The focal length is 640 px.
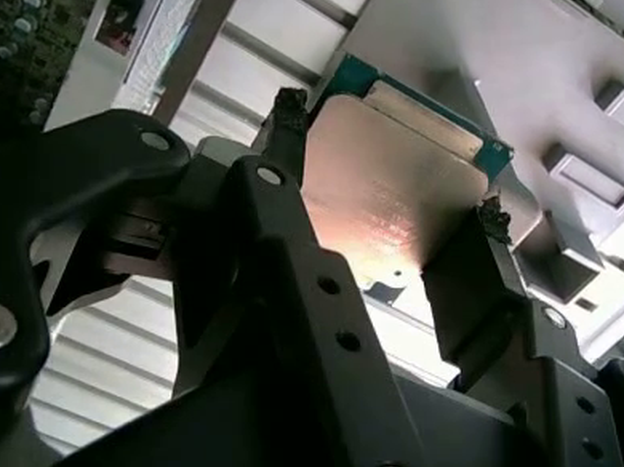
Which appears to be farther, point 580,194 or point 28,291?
point 580,194

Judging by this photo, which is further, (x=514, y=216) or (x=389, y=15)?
(x=389, y=15)

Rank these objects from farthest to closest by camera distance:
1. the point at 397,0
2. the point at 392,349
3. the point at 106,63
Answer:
the point at 392,349 > the point at 397,0 > the point at 106,63

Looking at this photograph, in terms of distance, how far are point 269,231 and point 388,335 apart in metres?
0.396

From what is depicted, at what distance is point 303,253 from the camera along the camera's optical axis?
9.0cm

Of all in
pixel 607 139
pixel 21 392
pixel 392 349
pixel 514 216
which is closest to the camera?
pixel 21 392

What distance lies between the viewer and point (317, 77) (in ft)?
1.217

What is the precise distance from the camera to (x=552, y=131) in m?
0.375

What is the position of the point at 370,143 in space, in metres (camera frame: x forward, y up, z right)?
(0.137, 0.020, 0.013)

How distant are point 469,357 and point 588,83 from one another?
0.936 feet

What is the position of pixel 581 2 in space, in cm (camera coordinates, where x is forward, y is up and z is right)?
(31.6, 11.8, 13.7)

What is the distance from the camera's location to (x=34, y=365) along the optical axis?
6.4 cm

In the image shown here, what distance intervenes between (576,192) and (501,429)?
1.128 ft

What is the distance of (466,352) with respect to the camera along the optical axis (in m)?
0.129

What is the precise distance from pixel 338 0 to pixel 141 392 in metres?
0.350

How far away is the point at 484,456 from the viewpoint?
8.0cm

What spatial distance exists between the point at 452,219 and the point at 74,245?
0.282 ft

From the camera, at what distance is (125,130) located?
4.11 inches

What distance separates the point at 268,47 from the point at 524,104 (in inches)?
5.99

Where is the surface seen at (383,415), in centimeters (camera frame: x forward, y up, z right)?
(7.0, -2.0, 0.8)

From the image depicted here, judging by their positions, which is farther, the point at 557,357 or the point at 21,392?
the point at 557,357

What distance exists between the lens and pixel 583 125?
371 millimetres

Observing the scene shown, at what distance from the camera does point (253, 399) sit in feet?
0.243
